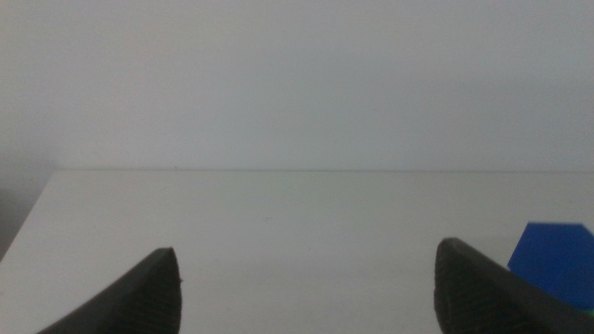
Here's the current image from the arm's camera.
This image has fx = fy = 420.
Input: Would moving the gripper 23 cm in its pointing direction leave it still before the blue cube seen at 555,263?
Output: no
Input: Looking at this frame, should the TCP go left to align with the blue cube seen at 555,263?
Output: no
